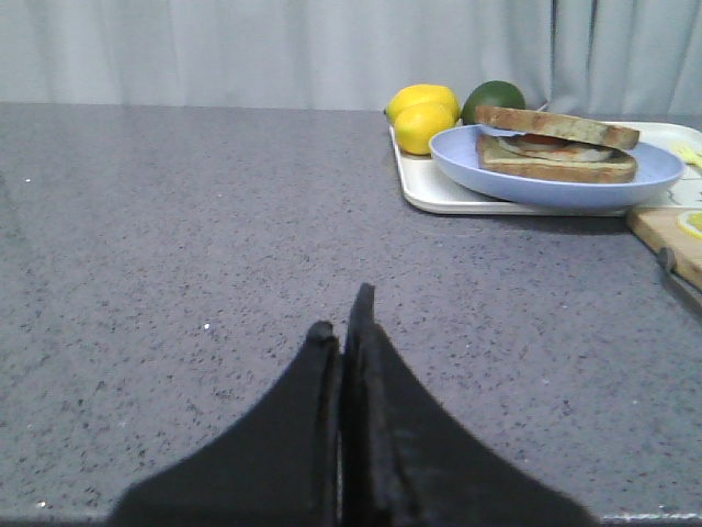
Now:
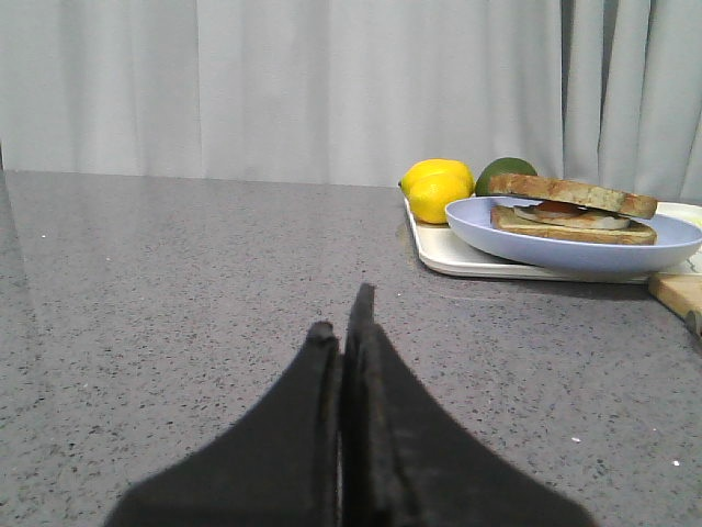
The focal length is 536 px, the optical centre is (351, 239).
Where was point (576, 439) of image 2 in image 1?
[545, 381]
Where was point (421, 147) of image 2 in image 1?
[408, 69]
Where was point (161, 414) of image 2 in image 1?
[161, 368]
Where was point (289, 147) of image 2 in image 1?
[270, 71]
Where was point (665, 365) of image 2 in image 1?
[633, 302]
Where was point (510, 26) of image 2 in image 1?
out of view
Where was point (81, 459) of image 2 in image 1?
[91, 414]
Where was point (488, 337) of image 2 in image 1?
[469, 279]
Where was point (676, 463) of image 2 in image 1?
[635, 402]
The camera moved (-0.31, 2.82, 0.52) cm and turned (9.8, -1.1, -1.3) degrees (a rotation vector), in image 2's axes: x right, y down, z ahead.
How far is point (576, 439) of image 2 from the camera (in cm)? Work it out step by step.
In image 1: (545, 381)
Lens distortion: small
Corrected for the turn = (545, 381) rotated by (-9.8, 1.1, 1.3) degrees = (565, 491)
Shift in y = 491 − 439 = 52 px
Pixels from centre = 491 − 239 = 252 px
Depth = (focal length × move down − pixels from centre × move ahead) ÷ shift = (536 × 2.82 − 252 × 0.52) ÷ 52 = (1511.52 − 131.04) ÷ 52 = 1380.48 ÷ 52 = 26.5 cm
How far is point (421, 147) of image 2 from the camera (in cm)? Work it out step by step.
In image 1: (408, 69)
Lens distortion: small
Corrected for the turn = (408, 69) rotated by (-9.8, 1.1, 1.3) degrees = (419, 167)
Shift in y = 167 − 147 = 20 px
Pixels from centre = 167 − 239 = -72 px
Depth = (focal length × move down − pixels from centre × move ahead) ÷ shift = (536 × 2.82 − (-72) × 0.52) ÷ 20 = (1511.52 − (-37.44)) ÷ 20 = 1548.96 ÷ 20 = 77.4 cm
